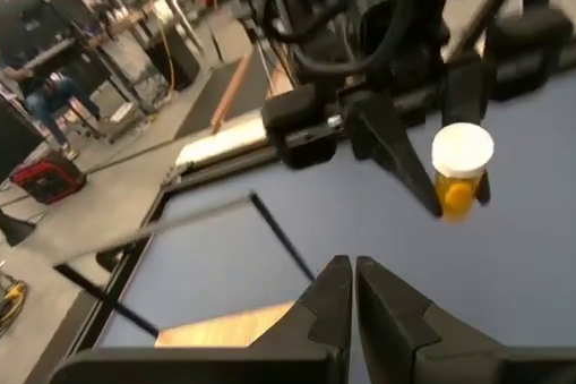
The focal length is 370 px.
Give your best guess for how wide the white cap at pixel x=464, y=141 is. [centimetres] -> around 2.5 cm
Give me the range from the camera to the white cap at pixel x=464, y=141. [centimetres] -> around 16.5 cm
